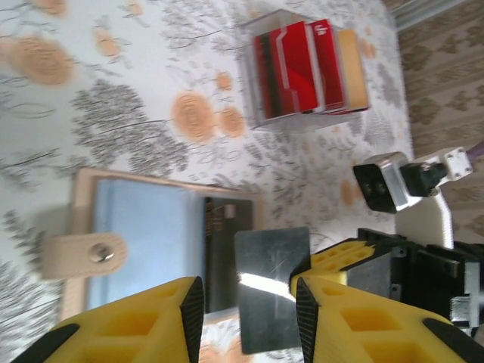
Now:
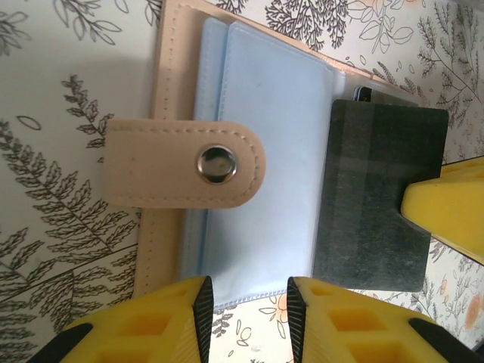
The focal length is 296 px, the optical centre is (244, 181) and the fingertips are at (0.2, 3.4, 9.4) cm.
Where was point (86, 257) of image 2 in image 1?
[12, 314]
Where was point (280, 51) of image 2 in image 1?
[147, 187]
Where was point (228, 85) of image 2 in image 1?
[114, 210]
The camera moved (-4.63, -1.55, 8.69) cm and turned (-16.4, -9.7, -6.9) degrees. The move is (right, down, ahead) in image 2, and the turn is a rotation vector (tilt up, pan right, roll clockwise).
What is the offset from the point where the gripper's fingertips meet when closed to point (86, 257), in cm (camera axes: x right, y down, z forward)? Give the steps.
Same point in image 1: (12, 314)
Lens distortion: small
Corrected for the turn = (12, 314) rotated by (16.4, 9.7, 6.9) degrees = (88, 193)
Parallax in y = 193 − 257 = -64 px
Pixels from centre = 193 − 181 = 12 px
Depth = (focal length × move down − pixels from centre × move ahead) ÷ parallax = (296 × (-1.55) − 12 × 8.69) ÷ (-64) = (-458.8 − 104.28) ÷ (-64) = -563.08 ÷ (-64) = 8.8 cm
Right of the camera = (x − centre x) × depth ÷ focal length = (86 − 244) × 8.8 ÷ 296 = -4.7 cm
Down from the camera = (y − centre y) × depth ÷ focal length = (257 − 181) × 8.8 ÷ 296 = 2.3 cm
Offset = (right, down, depth) − fingertips = (-4.7, 2.3, 8.8) − (0.2, 3.4, 9.4) = (-4.9, -1.1, -0.6) cm
Between the fingers? maybe
